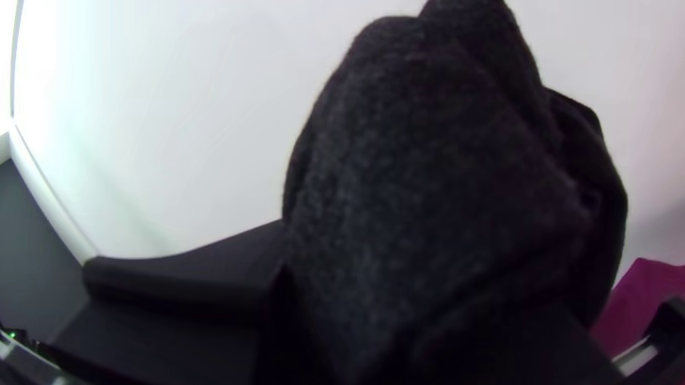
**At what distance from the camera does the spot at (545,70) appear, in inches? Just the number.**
10.7

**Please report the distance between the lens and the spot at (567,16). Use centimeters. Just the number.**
22.9

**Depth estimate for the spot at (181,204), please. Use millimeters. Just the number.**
591

